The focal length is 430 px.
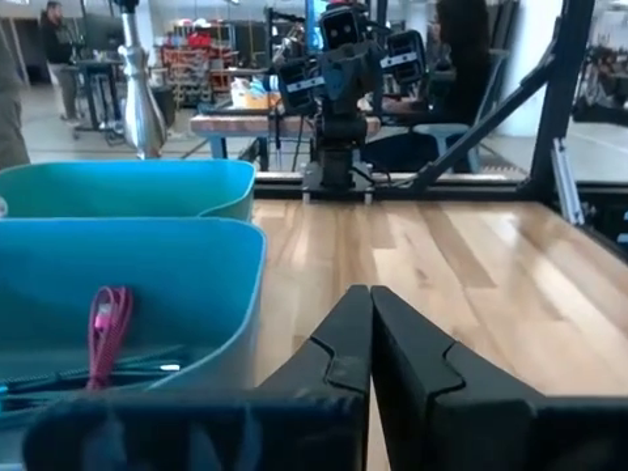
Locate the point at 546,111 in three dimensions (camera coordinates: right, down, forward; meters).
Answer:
(0.407, -0.217, 0.725)

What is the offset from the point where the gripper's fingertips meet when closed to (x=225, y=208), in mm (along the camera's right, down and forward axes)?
(-91, -44, 265)

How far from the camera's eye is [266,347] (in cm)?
39.7

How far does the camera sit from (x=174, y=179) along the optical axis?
0.533 m

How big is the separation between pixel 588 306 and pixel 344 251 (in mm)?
297

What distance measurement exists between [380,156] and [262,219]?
4.806 feet

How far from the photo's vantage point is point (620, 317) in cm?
43.0

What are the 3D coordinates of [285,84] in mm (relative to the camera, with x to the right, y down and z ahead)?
(-37, -200, 563)

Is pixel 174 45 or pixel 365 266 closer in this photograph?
pixel 365 266

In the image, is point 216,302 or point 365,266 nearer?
point 216,302

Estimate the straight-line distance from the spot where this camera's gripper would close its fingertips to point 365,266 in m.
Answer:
0.443

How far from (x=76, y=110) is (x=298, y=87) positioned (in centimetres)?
594.6

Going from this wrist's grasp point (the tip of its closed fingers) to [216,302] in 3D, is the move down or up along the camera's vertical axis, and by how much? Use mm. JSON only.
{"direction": "down", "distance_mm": 36}

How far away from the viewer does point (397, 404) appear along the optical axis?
74 millimetres

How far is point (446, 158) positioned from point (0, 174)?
2.164 ft

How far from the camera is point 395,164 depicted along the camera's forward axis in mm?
2068

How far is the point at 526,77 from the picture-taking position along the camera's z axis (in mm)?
714

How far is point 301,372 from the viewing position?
0.063 m

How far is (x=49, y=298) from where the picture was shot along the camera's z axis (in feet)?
1.166

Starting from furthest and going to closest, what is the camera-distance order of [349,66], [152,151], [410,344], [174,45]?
1. [174,45]
2. [152,151]
3. [349,66]
4. [410,344]

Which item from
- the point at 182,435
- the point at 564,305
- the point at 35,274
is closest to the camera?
the point at 182,435

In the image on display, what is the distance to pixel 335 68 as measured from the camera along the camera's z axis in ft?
1.775

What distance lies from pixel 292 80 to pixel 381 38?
0.130m

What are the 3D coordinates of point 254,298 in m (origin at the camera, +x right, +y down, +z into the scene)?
(-0.031, 0.033, 0.225)

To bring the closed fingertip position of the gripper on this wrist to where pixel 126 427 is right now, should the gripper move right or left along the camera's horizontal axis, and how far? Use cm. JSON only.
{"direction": "left", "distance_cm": 2.9}

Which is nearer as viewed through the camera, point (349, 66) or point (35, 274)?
point (35, 274)

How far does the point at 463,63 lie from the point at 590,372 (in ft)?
6.179
